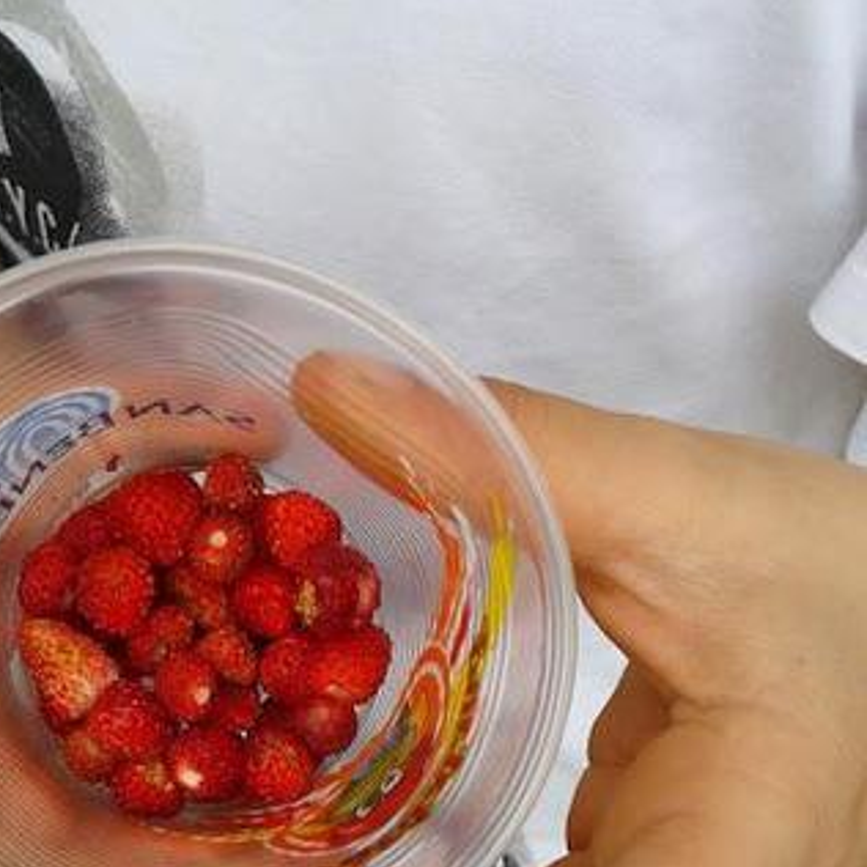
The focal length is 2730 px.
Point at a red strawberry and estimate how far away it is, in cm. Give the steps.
Location: (64, 668)
Opposite edges: (37, 621), (89, 711)
Size in the image = √((89 - 37)² + (711 - 621)²) = 104 px
True size ≈ 1.5 cm
Depth = focal length · true size / size in the image = 2730 · 1.5 / 104 = 39.4 cm
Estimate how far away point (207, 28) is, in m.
0.372
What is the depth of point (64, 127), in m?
0.402
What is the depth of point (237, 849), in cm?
38.1
